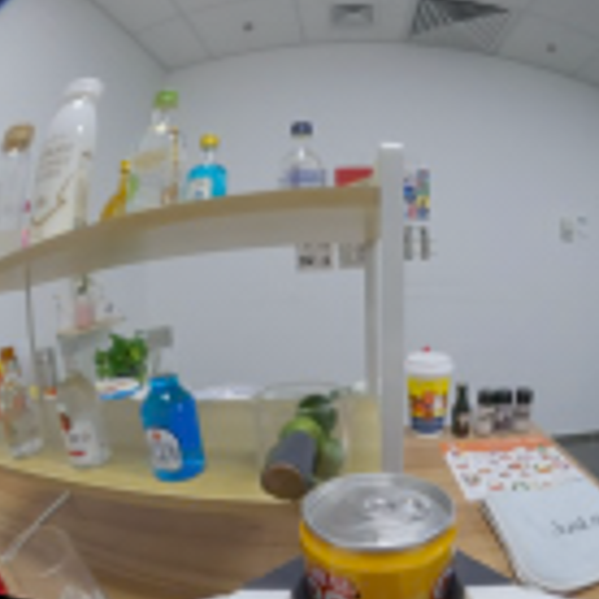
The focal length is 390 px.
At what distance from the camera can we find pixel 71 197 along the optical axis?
23.8cm

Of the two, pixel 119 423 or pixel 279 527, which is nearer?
pixel 119 423

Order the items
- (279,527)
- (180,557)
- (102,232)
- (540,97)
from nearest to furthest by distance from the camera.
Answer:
1. (102,232)
2. (180,557)
3. (279,527)
4. (540,97)

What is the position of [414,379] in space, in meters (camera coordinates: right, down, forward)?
(0.194, 0.135, 0.613)

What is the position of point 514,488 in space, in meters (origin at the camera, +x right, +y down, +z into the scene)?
(0.289, 0.252, 0.409)

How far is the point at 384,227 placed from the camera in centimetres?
17.5

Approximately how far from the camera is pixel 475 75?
1.862m

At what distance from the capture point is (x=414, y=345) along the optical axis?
1.987 m

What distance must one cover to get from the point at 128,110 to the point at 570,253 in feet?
8.853

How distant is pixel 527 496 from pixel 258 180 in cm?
200.2

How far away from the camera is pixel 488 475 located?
17.89 inches

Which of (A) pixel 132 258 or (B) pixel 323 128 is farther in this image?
(B) pixel 323 128

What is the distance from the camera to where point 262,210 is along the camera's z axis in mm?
187

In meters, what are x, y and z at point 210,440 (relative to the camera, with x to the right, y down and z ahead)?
(-0.077, 0.112, 0.292)

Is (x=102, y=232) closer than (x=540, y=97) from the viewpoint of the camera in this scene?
Yes

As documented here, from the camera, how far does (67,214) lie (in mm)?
236

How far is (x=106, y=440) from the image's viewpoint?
0.254 meters

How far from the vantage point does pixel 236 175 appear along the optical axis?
2074 mm

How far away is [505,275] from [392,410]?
2046 millimetres

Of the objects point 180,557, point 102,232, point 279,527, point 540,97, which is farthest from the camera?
point 540,97

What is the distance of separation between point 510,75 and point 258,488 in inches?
102.91

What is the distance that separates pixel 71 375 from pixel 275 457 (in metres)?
0.185

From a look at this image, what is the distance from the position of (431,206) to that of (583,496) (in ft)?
5.968
